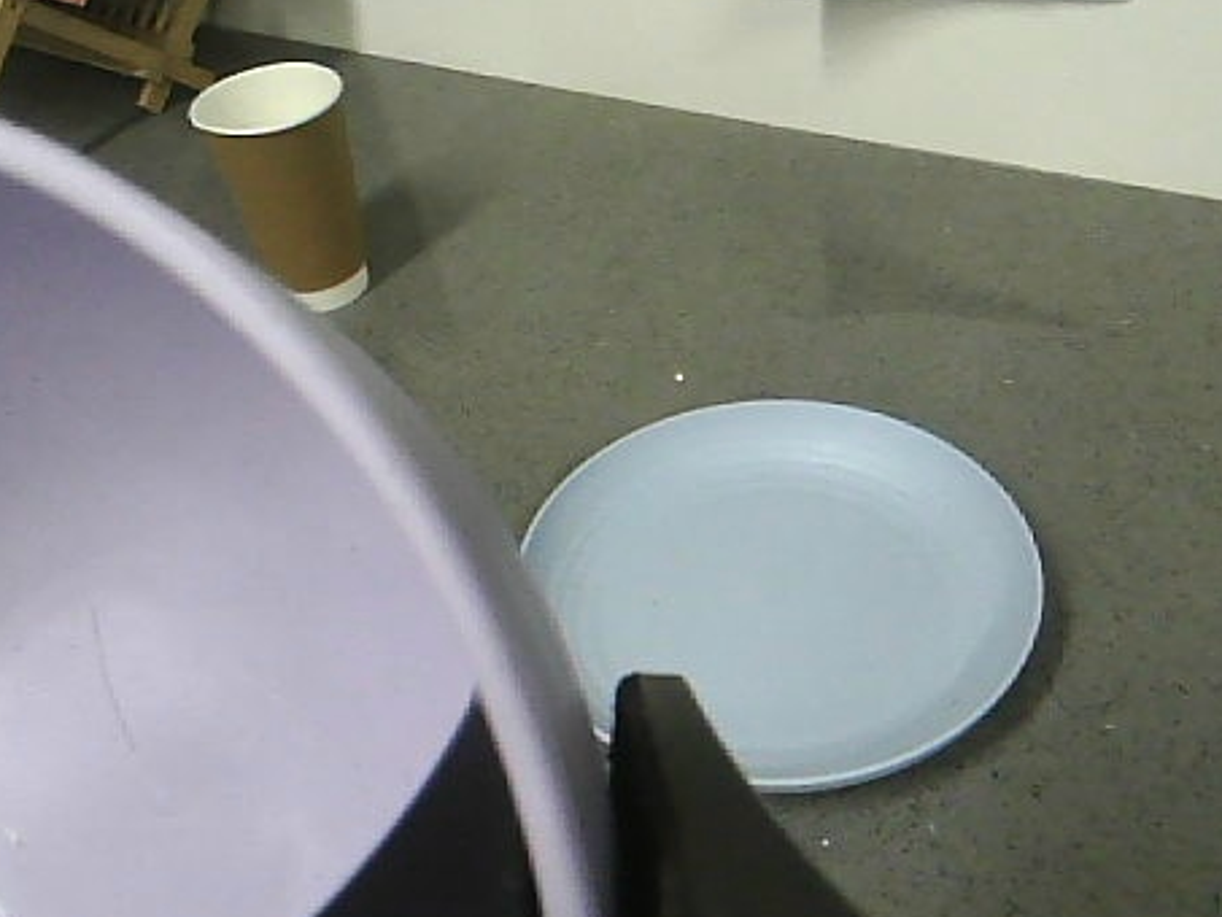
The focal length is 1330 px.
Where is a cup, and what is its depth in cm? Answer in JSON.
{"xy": [273, 125], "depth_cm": 81.2}
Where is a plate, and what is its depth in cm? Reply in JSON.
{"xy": [818, 562], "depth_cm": 60.0}
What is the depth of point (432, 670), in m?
0.138
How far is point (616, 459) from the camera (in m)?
0.642
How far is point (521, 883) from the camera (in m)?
0.082
